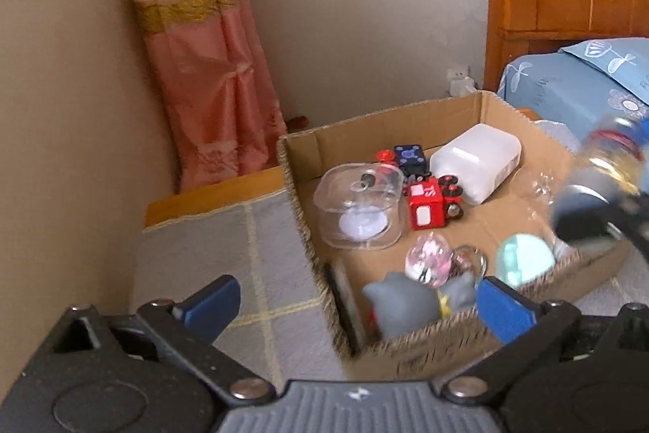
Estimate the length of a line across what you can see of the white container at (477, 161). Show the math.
Actual size ≈ 6.6 cm
Opposite edges: (455, 137), (502, 183)
Apparent size = √((502 - 455)² + (183 - 137)²) = 66 px
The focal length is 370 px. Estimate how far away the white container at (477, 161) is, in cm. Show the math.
Distance from the camera = focal length · actual size / apparent size = 370 · 6.6 / 66 = 37.0 cm
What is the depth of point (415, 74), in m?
1.16
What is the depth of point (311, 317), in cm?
28.8
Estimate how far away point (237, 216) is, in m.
0.38
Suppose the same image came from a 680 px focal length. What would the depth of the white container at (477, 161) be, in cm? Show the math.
Distance from the camera = focal length · actual size / apparent size = 680 · 6.6 / 66 = 68.0 cm
